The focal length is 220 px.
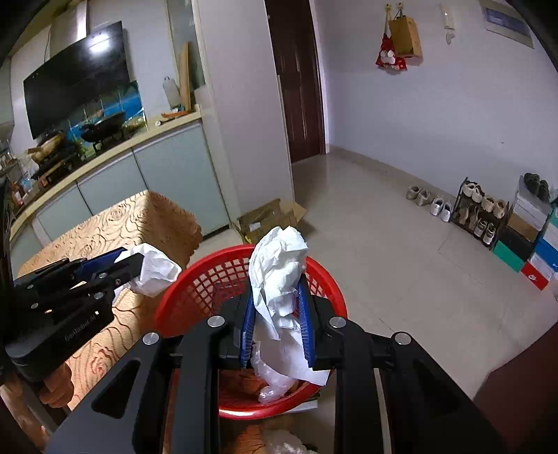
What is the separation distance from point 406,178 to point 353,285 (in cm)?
119.0

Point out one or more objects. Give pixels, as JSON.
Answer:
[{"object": "round red mesh basket", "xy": [205, 276]}, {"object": "shoe rack", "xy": [477, 213]}]

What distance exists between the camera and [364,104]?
156.5cm

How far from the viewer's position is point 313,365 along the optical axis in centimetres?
6.3

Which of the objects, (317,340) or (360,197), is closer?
(317,340)

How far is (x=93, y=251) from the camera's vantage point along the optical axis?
0.308 metres

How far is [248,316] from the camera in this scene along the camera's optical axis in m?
0.085

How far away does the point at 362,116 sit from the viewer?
166.1 cm

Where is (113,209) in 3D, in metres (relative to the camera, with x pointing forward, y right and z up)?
(0.430, -0.418, 0.051)

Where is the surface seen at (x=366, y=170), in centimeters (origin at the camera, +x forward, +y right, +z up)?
(180.4, 81.8, 53.6)

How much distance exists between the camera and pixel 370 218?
1305 millimetres

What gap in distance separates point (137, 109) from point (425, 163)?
2189mm

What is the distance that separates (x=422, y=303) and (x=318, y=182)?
1245 mm

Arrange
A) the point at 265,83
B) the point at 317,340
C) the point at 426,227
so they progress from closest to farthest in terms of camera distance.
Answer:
the point at 317,340
the point at 265,83
the point at 426,227

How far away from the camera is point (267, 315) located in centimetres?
9.8

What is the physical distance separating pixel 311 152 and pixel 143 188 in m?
1.747

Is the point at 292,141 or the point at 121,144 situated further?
the point at 292,141

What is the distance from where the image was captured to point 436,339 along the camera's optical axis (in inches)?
24.93
